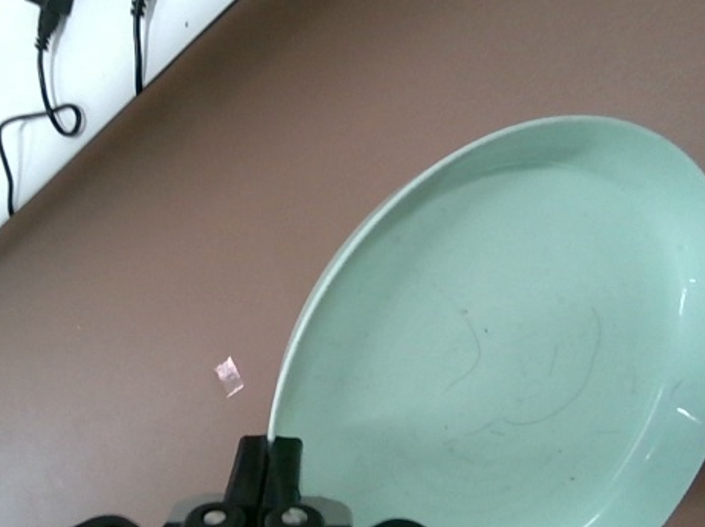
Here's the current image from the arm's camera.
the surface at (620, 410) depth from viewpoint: 22.2cm
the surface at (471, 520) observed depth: 21.1cm
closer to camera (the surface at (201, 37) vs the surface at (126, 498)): the surface at (201, 37)
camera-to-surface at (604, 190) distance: 18.8cm
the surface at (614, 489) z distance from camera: 22.8cm
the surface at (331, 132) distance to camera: 45.4cm
